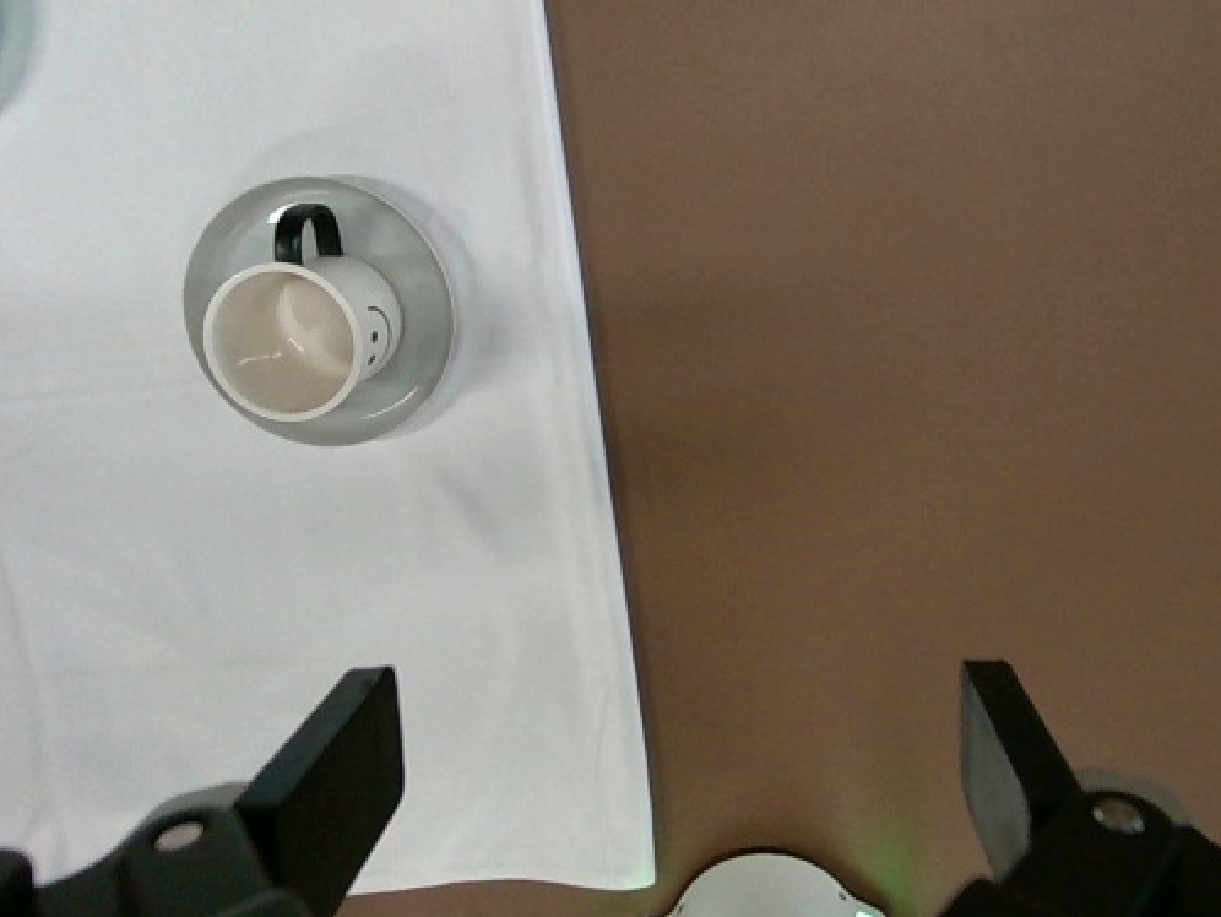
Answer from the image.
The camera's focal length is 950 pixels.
Is the plate at (376, 231) more than 7 cm wide? True or false? -> true
Express, in the camera's frame, the shift needed to bring the mug at (300, 329) to the location of the plate at (376, 231): left/right, up/down, forward/back. (in cm) Roughly is fine. -> 6 cm right, 7 cm up, 1 cm back
